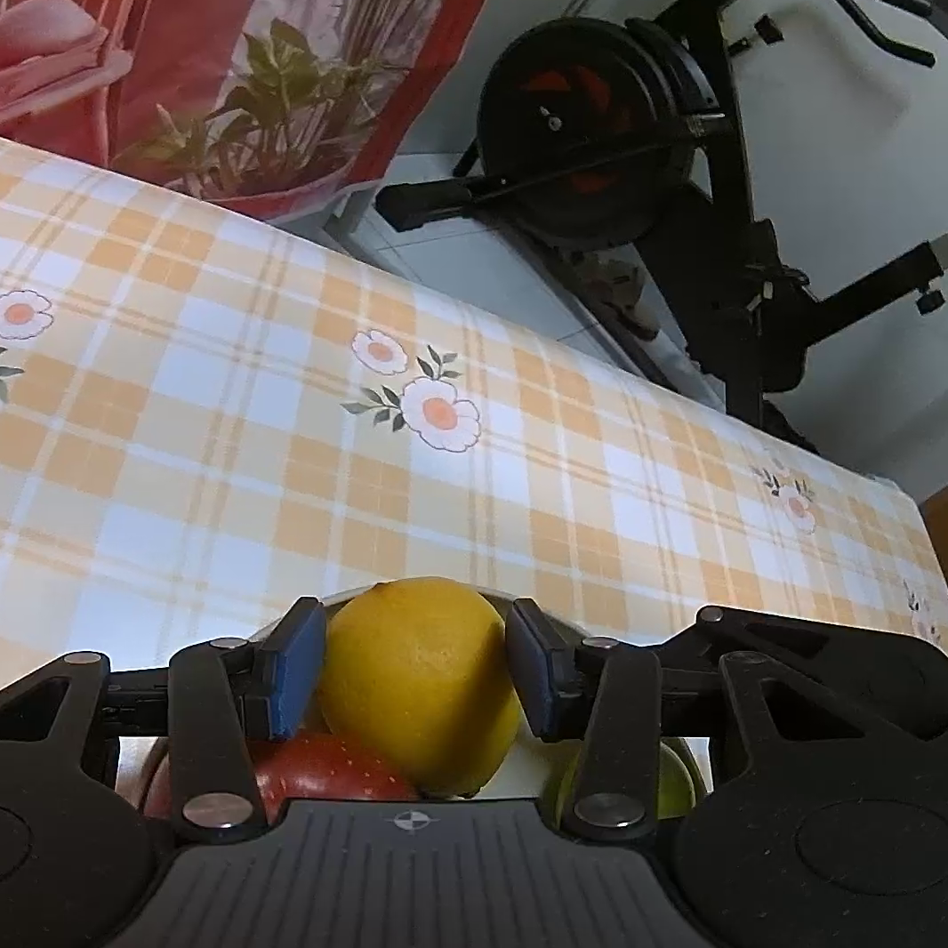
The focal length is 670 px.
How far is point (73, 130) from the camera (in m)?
0.431
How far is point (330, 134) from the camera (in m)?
0.708
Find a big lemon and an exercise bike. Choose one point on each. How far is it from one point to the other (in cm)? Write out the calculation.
Big lemon: at (414, 679), depth ≈ 14.4 cm
Exercise bike: at (597, 117), depth ≈ 107.8 cm
Gap in the image plane ≈ 75.5 cm
Depth gap = 107.8 - 14.4 = 93.4 cm
Total distance = sqrt(gap in the image plane^2 + depth gap^2) = sqrt(75.5^2 + 93.4^2) = 120.1 cm
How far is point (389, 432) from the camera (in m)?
0.269
